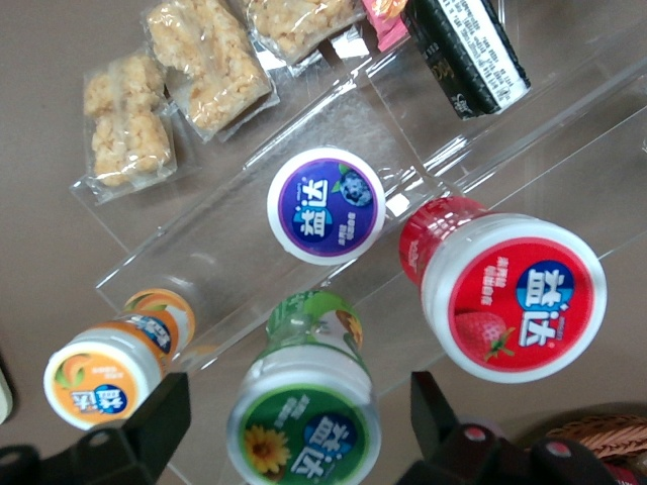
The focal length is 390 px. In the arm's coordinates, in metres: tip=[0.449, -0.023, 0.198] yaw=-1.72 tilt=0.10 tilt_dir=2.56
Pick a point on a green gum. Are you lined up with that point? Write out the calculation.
Green gum: at (304, 420)
Spot straight below the gripper: (303, 376)
Error right in the image ~ 0.003 m
Error up in the image ~ -0.002 m
Image right, in the arm's axes = (cos(yaw), sin(yaw)) = (cos(-1.72), sin(-1.72)) = (-0.149, -0.989)
Image up, in the arm's axes = (-sin(yaw), cos(yaw)) = (0.989, -0.149)
Move = error right * image right + error up * image up = 0.003 * (-0.149, -0.989) + (-0.002) * (0.989, -0.149) = (-0.002, -0.003) m
Goal = tip + move = (0.449, -0.023) + (-0.002, -0.003) = (0.447, -0.026) m
Distance to move = sqrt((-0.002)**2 + (-0.003)**2) = 0.004 m
Lined up (within 0.02 m)? 0.004 < 0.02, so yes
